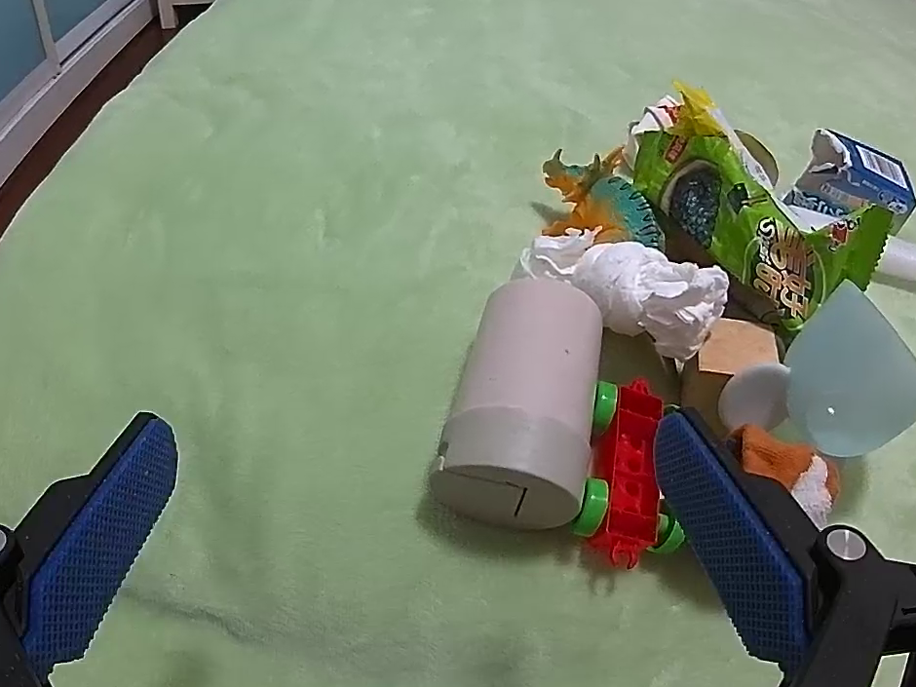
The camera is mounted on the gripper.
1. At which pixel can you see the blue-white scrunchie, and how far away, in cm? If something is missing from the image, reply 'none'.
none
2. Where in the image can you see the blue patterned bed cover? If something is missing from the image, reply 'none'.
none
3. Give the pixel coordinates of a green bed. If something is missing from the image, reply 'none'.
x=318, y=91
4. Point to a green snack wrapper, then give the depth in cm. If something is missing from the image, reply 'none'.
x=737, y=217, 22.5 cm
